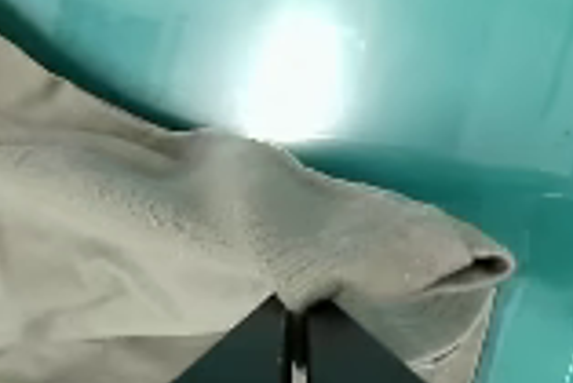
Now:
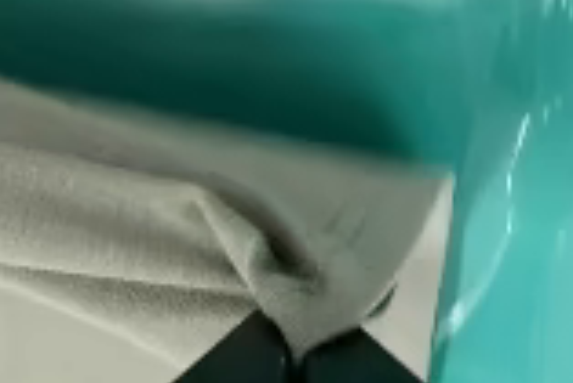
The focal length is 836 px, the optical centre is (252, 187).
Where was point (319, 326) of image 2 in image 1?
on the gripper
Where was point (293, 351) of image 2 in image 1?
on the gripper
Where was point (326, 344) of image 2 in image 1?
on the gripper
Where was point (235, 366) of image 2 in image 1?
on the gripper
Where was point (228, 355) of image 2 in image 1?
on the gripper
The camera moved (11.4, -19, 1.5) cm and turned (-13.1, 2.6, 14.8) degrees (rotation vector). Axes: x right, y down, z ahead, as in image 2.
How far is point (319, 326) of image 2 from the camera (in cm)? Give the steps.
In image 1: it moves with the camera, so can't triangulate
Depth by eye ≈ 14.7 cm
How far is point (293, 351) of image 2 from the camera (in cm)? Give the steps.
In image 1: it moves with the camera, so can't triangulate
Depth by eye ≈ 13.7 cm
